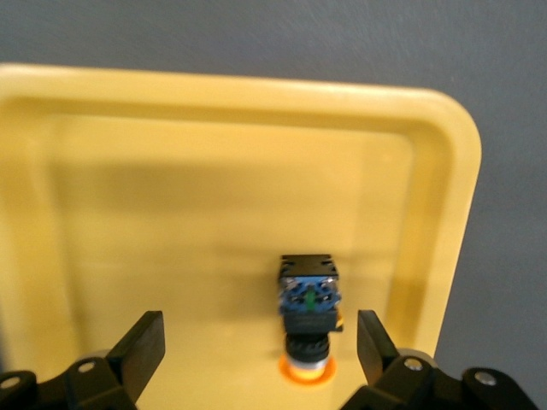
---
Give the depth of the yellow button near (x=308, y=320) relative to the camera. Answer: Approximately 19.3 cm
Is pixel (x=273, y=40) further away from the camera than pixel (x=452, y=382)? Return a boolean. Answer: True
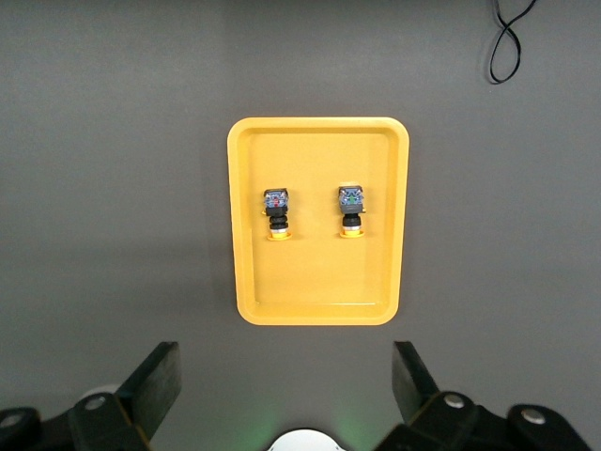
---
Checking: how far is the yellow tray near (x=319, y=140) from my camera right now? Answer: Approximately 55.2 cm
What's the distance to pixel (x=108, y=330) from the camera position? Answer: Approximately 64.6 cm
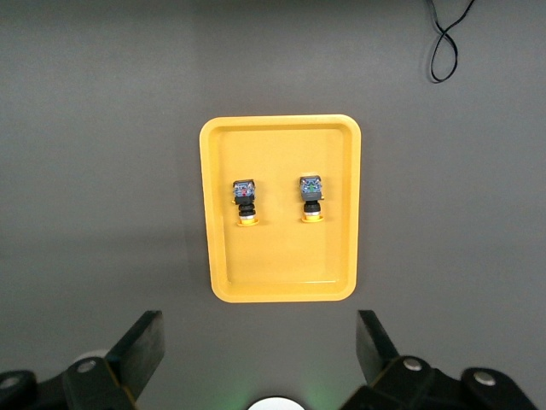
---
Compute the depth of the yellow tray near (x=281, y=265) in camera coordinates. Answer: Approximately 62.2 cm
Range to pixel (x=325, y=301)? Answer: Approximately 63.8 cm
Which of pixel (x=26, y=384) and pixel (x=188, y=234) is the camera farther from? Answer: Pixel (x=188, y=234)
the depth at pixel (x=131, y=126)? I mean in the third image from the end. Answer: Approximately 18.8 cm
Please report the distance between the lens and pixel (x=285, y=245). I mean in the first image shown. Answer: Approximately 21.1 cm
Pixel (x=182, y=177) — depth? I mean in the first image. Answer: Approximately 19.7 cm
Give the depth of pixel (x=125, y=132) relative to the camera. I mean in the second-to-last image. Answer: Approximately 55.7 cm
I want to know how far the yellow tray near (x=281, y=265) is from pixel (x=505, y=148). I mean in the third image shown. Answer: Approximately 44.2 cm
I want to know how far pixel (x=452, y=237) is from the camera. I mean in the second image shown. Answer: Approximately 58.9 cm
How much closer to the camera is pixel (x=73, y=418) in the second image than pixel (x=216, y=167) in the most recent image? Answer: 46.9 cm
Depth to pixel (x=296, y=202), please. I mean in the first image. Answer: Approximately 20.2 cm
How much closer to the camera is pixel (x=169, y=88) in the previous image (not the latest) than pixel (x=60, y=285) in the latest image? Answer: 10.2 cm
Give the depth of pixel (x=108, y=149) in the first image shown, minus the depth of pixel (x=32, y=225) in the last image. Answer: -42.1 cm
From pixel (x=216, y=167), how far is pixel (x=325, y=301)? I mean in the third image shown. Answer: Approximately 32.6 cm
